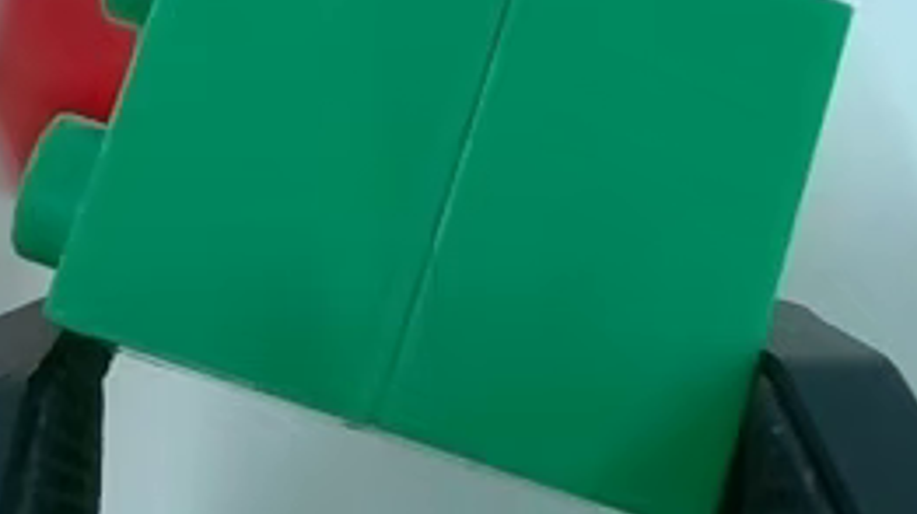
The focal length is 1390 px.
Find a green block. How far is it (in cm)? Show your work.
Location: (586, 333)
Edge pixels: (460, 170), (777, 271)
Span in the image = sqrt((777 - 460)^2 + (271 - 170)^2) = 333 px
Actual span: about 1.9 cm
Distance from the camera = focal length * actual span / span in the image = 1390 * 1.9 / 333 = 7.9 cm
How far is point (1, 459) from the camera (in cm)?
7.1
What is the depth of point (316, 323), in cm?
7.9
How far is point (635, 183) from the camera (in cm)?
8.1
